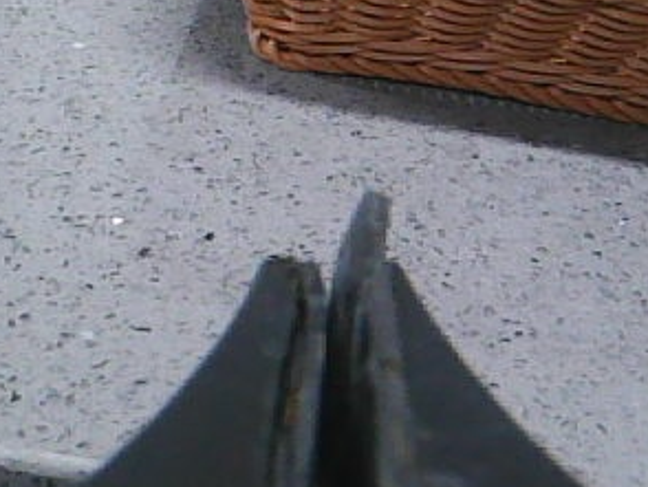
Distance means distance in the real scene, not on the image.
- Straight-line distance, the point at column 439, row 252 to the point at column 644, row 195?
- Roughly 7.4 centimetres.
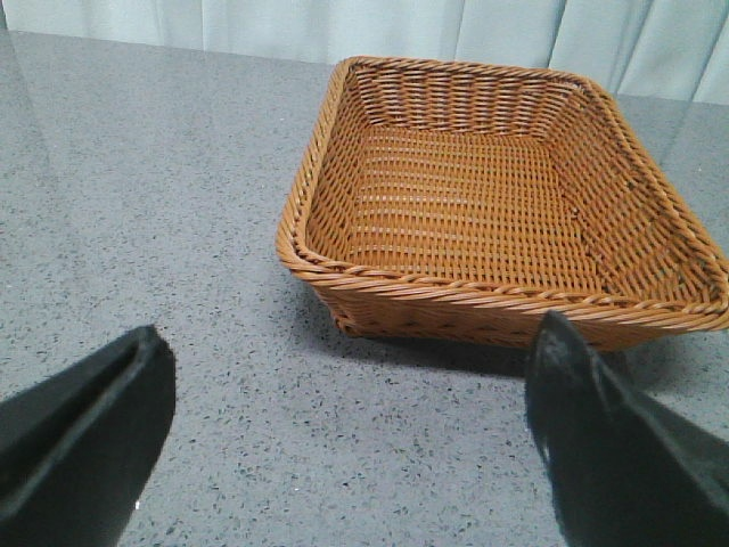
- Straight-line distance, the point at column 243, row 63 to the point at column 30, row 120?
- Roughly 25.9 centimetres.
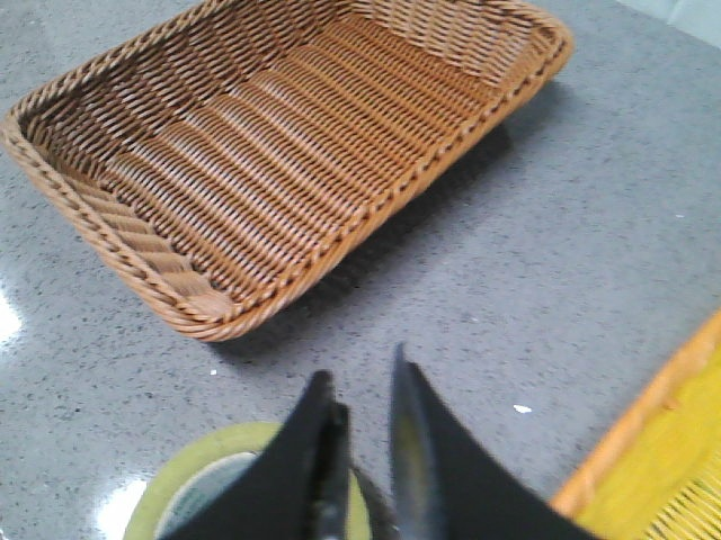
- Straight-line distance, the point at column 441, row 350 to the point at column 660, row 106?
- Roughly 28.8 centimetres.
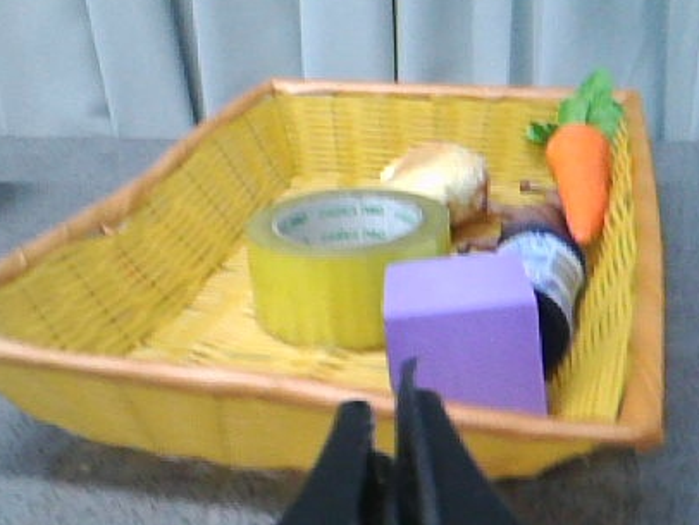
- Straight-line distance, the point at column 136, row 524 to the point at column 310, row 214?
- Roughly 20.8 centimetres.
